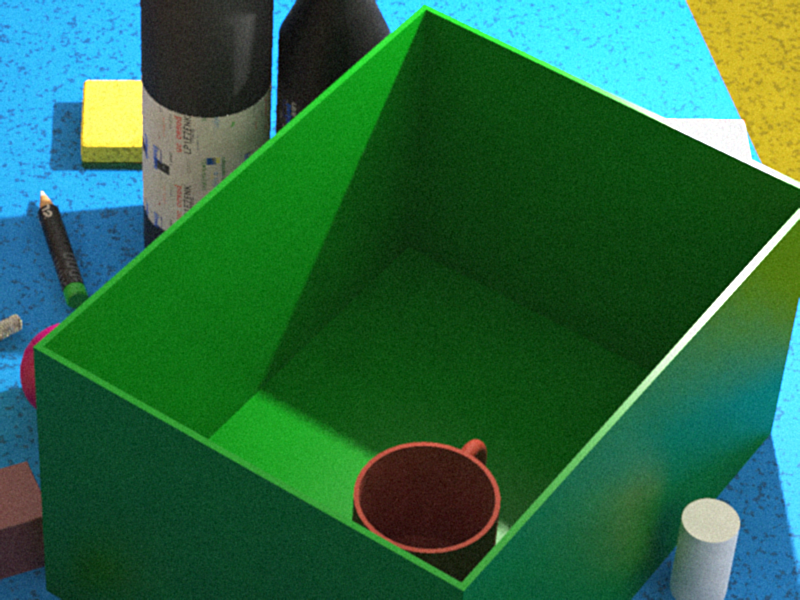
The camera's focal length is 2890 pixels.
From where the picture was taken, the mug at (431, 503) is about 1.8 meters away.
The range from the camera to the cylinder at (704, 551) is 1.8 meters.
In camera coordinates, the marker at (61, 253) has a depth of 2.0 meters.
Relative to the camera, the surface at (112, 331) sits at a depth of 1.7 meters.
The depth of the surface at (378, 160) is 1.9 meters.
